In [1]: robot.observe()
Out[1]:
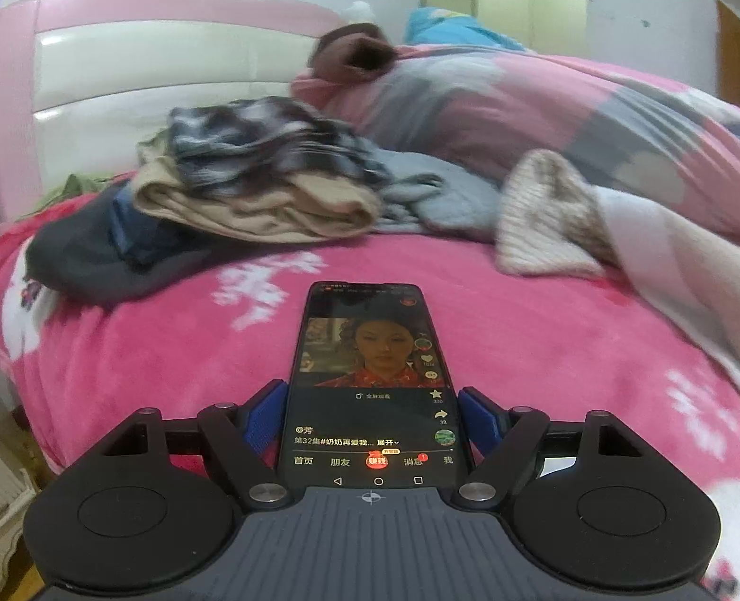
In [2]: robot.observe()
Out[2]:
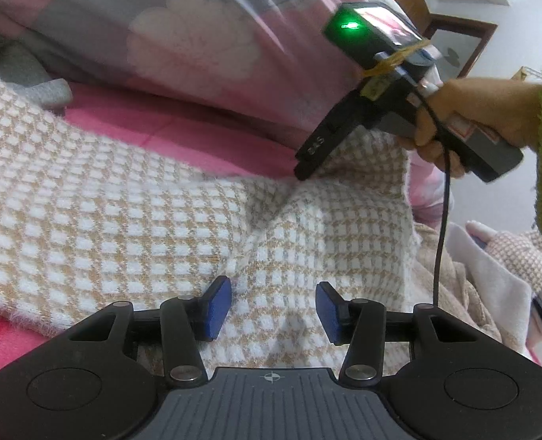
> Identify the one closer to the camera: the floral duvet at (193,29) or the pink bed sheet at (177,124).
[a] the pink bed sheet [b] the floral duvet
b
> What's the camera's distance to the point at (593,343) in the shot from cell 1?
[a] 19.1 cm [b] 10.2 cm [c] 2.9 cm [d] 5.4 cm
a
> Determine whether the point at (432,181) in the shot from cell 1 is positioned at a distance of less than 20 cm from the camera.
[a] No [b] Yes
a
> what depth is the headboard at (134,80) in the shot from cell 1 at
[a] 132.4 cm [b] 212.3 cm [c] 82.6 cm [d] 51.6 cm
d
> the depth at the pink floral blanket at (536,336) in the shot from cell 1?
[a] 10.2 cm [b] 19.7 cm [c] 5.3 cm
b
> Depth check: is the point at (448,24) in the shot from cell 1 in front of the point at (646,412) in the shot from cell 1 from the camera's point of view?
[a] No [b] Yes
a
